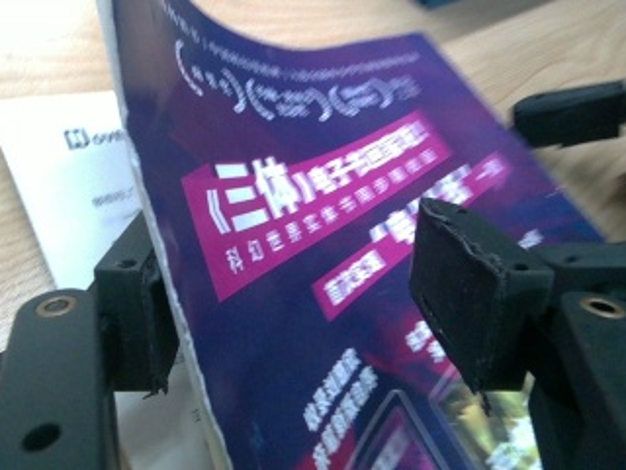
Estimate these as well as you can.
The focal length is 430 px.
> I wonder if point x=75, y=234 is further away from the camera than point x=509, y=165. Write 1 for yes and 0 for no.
0
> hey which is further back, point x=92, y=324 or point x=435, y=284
point x=435, y=284
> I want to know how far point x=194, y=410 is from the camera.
about 0.101 m
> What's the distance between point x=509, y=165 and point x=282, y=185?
about 0.101 m
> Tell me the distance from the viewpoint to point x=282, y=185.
about 0.132 m
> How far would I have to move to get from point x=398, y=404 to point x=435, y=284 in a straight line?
about 0.038 m
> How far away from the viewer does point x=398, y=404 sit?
about 0.112 m
